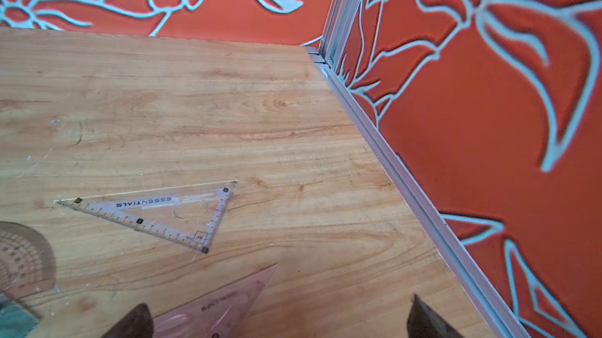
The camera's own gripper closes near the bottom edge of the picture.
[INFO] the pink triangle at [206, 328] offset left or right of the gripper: Left 46 millimetres.
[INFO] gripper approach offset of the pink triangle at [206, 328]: 38 millimetres.
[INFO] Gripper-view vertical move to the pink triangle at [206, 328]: Down.
